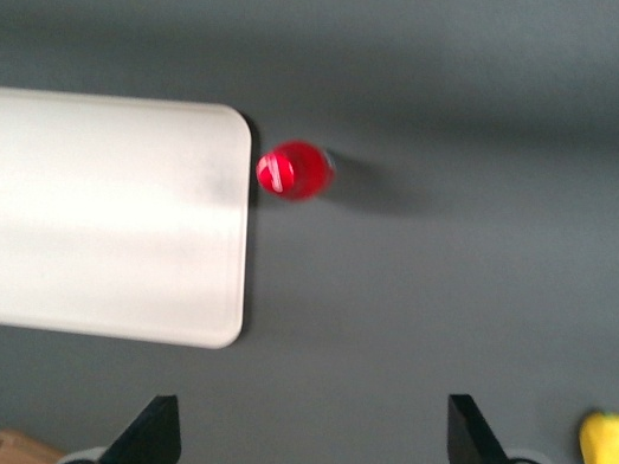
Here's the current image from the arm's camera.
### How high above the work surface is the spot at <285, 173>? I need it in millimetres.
175

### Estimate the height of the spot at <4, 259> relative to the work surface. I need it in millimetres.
0

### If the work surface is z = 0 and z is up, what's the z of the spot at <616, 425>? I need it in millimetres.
21

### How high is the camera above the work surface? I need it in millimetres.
494

